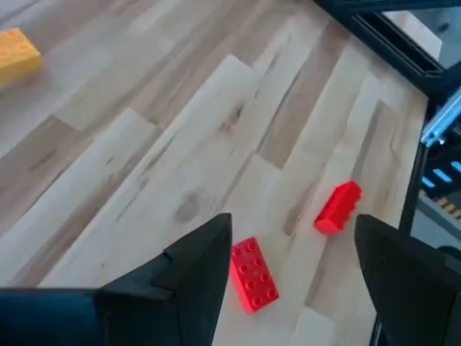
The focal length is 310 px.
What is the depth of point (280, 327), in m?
0.31
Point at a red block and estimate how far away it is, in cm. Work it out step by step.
Location: (251, 275)
Endpoints: (237, 244), (263, 307)
Apparent size = √((263 − 237)² + (307 − 244)²) = 68 px
Physical size ≈ 6.2 cm
Distance = focal length × physical size ÷ apparent size = 310 × 6.2 ÷ 68 = 28.3 cm
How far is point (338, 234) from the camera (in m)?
0.37
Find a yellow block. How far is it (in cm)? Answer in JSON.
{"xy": [1, 56], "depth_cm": 26.1}
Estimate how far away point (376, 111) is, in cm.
47.7
